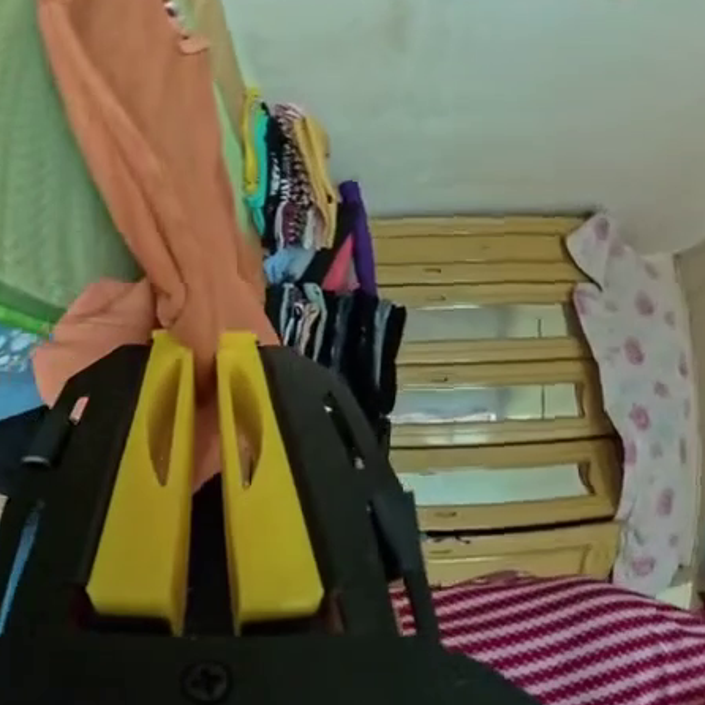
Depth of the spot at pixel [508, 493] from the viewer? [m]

About 1.76 m from the camera.

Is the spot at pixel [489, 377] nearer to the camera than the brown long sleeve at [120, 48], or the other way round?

The brown long sleeve at [120, 48], it seems.

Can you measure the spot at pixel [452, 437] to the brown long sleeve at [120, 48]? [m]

Somewhere around 1.70 m.

